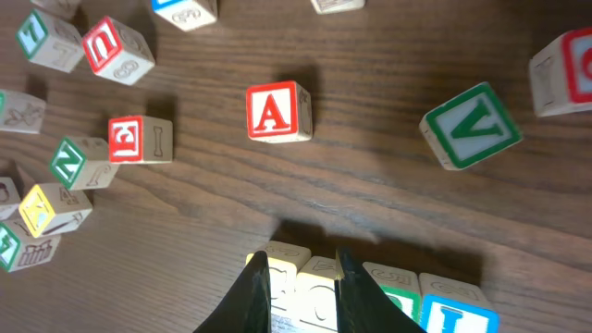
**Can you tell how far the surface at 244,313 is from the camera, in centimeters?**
6.1 centimeters

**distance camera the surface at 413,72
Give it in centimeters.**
16.8 centimeters

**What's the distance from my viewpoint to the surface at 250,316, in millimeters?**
63 millimeters

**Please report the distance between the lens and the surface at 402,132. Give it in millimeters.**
169 millimeters

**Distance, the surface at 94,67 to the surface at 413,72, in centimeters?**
21.0 centimeters

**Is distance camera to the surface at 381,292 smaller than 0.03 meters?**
no

